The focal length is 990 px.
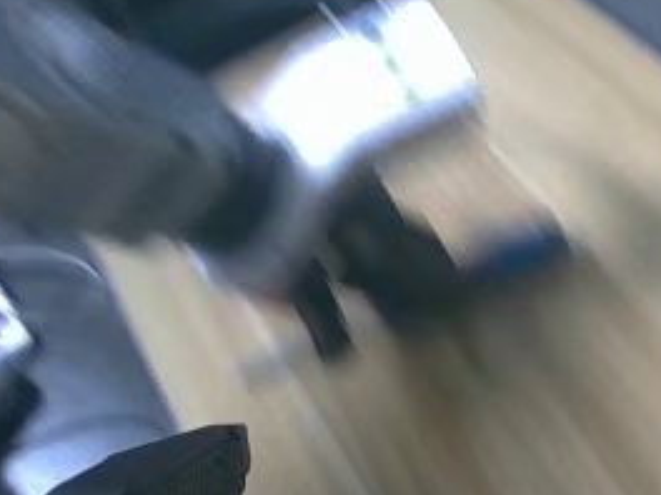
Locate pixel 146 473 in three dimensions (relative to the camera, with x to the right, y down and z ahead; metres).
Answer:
(-0.015, 0.019, 0.085)

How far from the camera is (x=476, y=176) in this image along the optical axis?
0.472m

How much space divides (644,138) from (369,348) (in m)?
0.165

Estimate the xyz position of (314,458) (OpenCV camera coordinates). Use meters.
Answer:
(-0.006, 0.085, 0.392)

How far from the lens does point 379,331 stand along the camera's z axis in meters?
0.425

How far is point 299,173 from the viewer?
1.107 feet

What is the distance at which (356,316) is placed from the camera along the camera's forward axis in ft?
1.421

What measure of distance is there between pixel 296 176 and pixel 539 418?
13.1 centimetres

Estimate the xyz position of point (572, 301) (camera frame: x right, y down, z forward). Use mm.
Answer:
(101, 22, 404)

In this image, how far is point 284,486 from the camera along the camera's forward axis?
1.270ft

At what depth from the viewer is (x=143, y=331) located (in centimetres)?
46.9

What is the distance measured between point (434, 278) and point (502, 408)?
6.2cm

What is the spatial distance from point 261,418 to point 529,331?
0.384ft

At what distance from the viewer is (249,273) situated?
1.135ft

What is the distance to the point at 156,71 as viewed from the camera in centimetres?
32.4

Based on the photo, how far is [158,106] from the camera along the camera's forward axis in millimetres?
315
